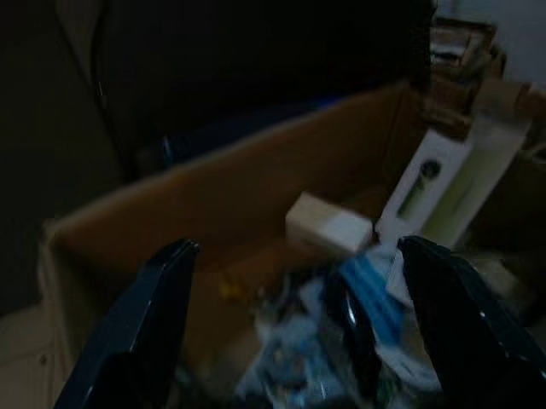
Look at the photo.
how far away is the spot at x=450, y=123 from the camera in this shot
38.3 cm

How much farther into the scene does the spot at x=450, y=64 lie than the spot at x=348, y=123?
52.2 cm

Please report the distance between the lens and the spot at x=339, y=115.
41.3 cm

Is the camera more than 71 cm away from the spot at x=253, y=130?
no

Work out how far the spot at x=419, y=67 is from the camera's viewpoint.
43.0 cm

